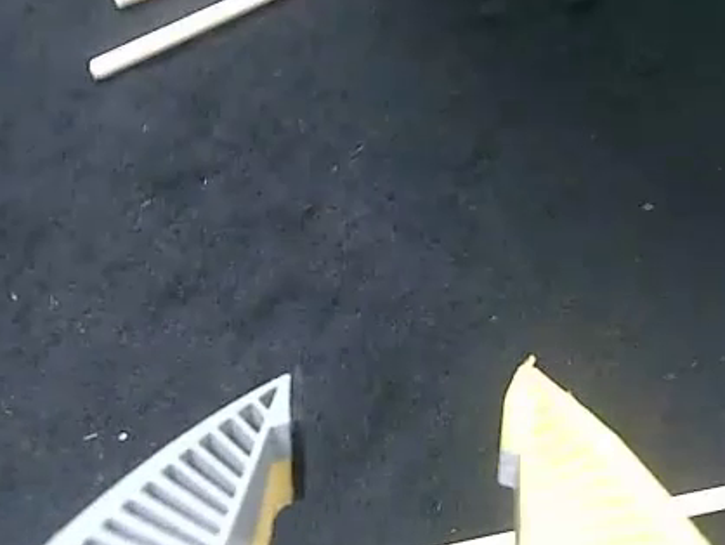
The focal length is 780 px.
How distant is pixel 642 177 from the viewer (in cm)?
26.7

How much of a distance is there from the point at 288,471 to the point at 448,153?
0.160 meters

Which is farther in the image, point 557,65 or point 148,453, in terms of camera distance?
point 557,65

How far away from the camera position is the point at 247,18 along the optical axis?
26.8 centimetres

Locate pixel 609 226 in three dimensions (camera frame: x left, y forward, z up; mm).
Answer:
(-80, 255, 15)

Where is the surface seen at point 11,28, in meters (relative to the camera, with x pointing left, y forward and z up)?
(0.111, 0.248, 0.077)

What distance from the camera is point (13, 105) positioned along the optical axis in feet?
0.774

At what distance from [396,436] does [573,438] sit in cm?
10.2

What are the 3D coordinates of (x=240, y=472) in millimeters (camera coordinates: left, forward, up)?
(16, 102, -26)

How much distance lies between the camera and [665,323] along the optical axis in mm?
241

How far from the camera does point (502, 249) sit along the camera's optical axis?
9.52 inches

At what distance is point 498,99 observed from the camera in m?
0.271

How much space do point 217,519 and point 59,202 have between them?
0.511 ft

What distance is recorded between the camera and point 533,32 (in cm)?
29.1

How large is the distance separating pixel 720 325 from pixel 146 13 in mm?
211

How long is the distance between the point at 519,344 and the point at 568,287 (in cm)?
2.7

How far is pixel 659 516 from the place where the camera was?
0.307ft

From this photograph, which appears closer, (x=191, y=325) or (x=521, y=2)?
(x=191, y=325)

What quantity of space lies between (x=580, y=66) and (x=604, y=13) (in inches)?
1.31

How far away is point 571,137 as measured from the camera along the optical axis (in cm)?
26.9
